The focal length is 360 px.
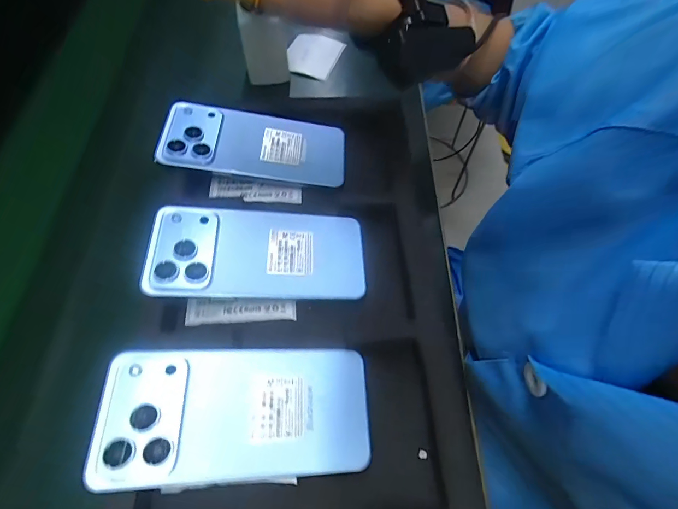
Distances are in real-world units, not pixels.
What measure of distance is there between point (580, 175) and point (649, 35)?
9.4 centimetres

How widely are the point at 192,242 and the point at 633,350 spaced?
274 millimetres

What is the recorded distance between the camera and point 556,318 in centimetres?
21.1

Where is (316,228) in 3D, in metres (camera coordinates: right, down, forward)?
(-0.019, -0.022, 0.303)

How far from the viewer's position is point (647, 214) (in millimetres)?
183

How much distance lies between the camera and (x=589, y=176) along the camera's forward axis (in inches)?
8.06

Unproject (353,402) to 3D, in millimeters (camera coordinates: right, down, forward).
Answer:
(10, 101, 244)

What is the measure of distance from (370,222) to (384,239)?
22mm

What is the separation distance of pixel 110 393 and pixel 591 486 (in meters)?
0.288

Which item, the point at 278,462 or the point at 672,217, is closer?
the point at 672,217

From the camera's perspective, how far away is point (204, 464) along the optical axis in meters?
0.210

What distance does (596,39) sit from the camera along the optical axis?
0.246 meters

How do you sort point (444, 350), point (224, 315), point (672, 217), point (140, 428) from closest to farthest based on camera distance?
point (672, 217)
point (140, 428)
point (444, 350)
point (224, 315)

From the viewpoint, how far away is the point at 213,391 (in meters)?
0.230

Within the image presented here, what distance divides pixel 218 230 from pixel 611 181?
262 mm

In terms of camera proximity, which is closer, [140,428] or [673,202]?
[673,202]

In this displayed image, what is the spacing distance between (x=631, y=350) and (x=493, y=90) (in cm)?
25.4

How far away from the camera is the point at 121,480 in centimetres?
20.0

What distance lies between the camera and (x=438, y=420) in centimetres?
24.5

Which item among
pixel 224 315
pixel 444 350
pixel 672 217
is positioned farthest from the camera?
pixel 224 315

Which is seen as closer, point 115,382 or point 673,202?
point 673,202

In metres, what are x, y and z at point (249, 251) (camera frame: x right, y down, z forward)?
(-0.070, -0.003, 0.282)

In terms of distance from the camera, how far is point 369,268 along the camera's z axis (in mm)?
289
